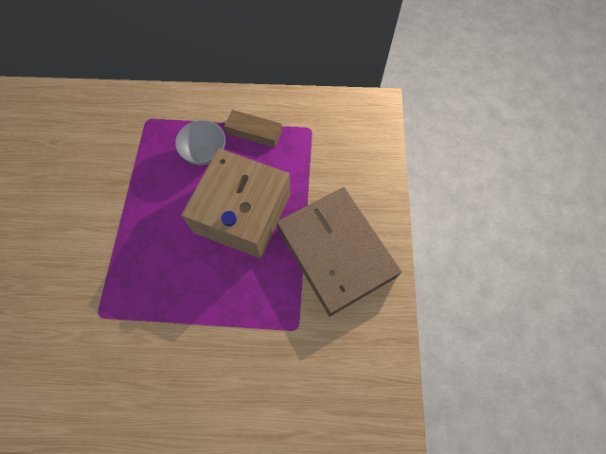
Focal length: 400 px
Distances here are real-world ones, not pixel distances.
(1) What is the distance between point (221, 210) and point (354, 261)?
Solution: 22.6 cm.
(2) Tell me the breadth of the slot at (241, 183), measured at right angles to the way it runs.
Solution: 1.2 cm.
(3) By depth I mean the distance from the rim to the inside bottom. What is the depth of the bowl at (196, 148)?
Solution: 4.3 cm.
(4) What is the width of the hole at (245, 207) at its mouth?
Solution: 1.8 cm.
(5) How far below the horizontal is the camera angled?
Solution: 68°.
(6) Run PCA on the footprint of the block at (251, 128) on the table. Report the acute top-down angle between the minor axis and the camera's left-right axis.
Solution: 72°.
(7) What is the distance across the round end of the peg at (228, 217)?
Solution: 2.2 cm.
